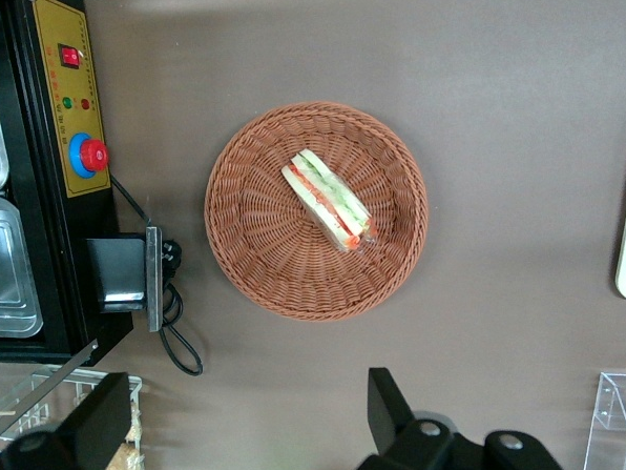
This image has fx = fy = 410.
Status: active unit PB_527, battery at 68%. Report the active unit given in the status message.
The active unit is PB_527.
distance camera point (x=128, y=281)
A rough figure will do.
57 centimeters.
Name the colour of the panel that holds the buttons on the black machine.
The panel is yellow.
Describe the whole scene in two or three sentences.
A round wicker basket with a wrapped sandwich in it sits on a plain grey surface. On the left is a black machine with a control panel, a metal bracket and a black cable, and below it is a white wire-like basket with packaged items. Dark gripper parts show along the bottom edge, and a clear plastic container is partly visible at the lower right.
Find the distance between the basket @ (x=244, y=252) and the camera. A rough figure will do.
58 centimeters.
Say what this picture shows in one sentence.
A wrapped sandwich lies in a round woven basket on a grey surface, with a black machine and other containers around the edges.
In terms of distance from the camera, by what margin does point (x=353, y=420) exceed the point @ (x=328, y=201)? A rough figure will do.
19 centimeters.
